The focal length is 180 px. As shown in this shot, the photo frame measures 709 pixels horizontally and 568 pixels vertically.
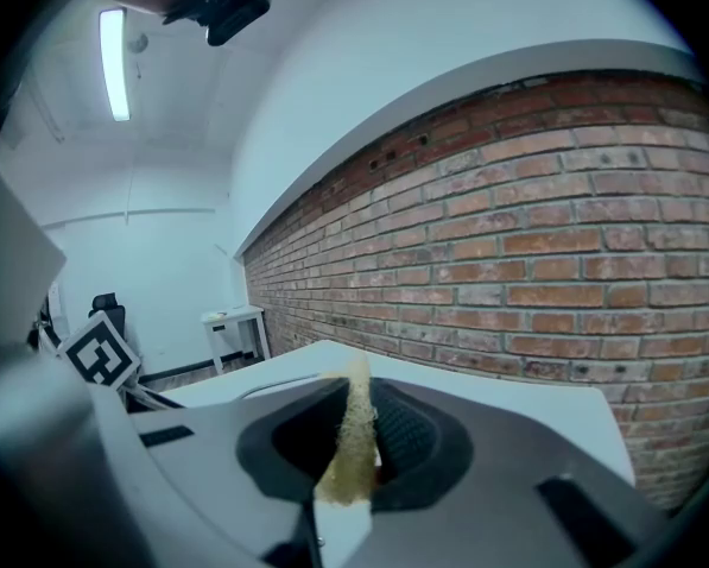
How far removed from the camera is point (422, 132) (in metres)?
0.427

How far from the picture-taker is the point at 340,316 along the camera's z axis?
78.2 cm

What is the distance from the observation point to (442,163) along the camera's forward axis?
1.334 feet

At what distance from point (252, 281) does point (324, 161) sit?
172.3 centimetres

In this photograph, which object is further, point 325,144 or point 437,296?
point 325,144

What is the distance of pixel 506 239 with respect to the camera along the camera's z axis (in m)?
0.326

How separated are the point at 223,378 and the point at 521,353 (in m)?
0.758

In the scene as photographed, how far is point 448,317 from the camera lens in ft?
1.462

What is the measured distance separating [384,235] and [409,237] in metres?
0.094

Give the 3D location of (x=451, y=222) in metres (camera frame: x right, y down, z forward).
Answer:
(0.249, -0.159, 0.415)

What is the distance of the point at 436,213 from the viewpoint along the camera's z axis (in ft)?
1.448

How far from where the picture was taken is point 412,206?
492 mm

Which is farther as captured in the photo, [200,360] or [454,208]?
[200,360]

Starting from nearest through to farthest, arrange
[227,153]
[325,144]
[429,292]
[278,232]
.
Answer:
[429,292]
[325,144]
[278,232]
[227,153]

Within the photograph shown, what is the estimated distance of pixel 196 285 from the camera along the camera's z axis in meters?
1.864

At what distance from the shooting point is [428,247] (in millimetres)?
472

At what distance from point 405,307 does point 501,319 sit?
0.892 ft

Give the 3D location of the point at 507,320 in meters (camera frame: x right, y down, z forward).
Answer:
(0.358, 0.083, 0.336)

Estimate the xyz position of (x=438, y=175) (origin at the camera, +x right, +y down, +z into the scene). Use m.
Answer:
(0.227, -0.299, 0.421)

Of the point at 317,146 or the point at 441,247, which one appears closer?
the point at 441,247

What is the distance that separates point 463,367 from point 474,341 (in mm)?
85

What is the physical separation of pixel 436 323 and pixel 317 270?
608 mm

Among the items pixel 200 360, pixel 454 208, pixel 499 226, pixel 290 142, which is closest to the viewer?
pixel 499 226
